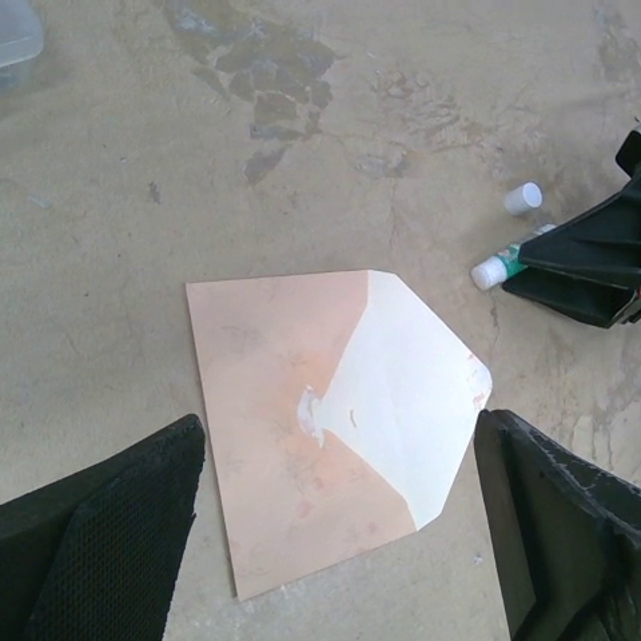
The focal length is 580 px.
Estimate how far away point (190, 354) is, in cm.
29.1
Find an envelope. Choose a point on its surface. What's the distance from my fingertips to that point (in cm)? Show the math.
Where the fingertips would meet: at (349, 420), depth: about 14.8 cm
Envelope: at (338, 429), depth: about 32.5 cm
Ahead = object depth - fingertip depth = 32.5 - 14.8 = 17.7 cm
Right of the fingertips: about -1.6 cm
Down from the fingertips: about 3.4 cm
Straight-line distance = sqrt(ahead^2 + right^2 + down^2) = sqrt(17.7^2 + (-1.6)^2 + 3.4^2) = 18.1 cm
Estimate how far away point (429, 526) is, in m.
0.349
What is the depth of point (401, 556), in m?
0.336
